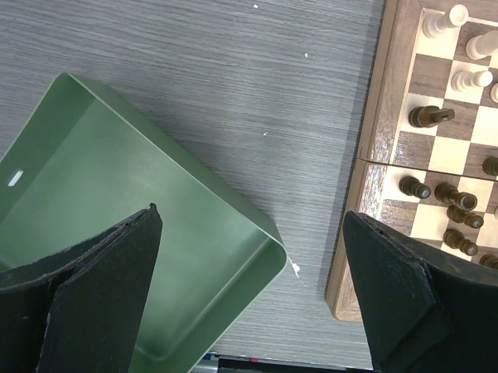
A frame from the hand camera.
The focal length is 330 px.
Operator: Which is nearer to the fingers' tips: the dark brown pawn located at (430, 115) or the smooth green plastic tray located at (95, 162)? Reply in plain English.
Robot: Of the two candidates, the dark brown pawn located at (430, 115) and the smooth green plastic tray, the one nearest the TCP is the dark brown pawn.
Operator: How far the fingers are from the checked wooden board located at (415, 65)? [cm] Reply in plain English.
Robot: The distance from the fingertips to the checked wooden board is 19.0 centimetres.
